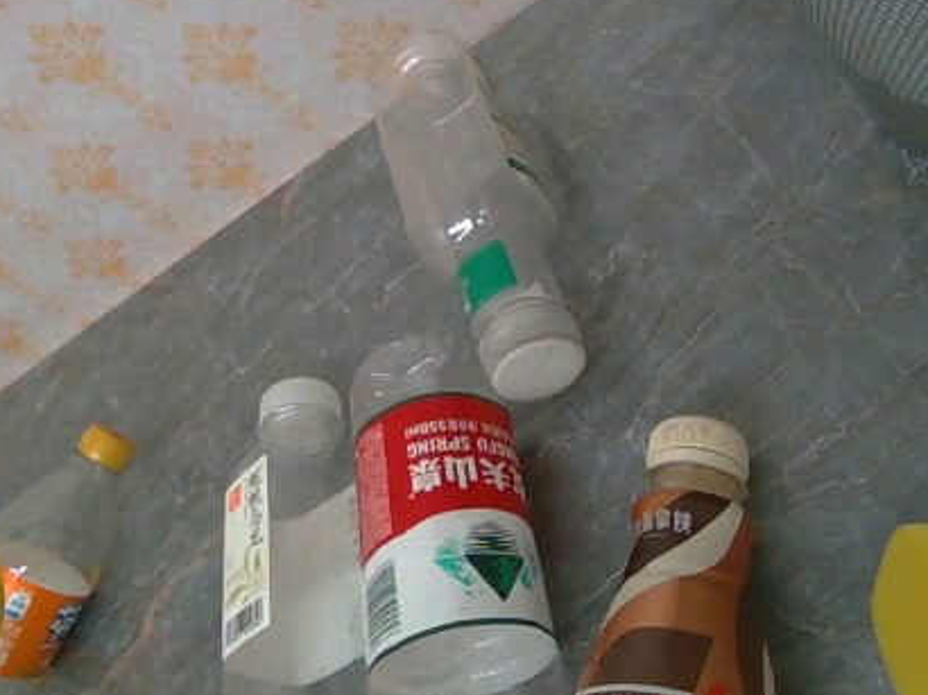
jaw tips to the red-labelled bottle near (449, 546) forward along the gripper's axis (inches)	6.0
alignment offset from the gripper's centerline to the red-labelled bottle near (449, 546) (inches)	0.2 right, then 6.0 down
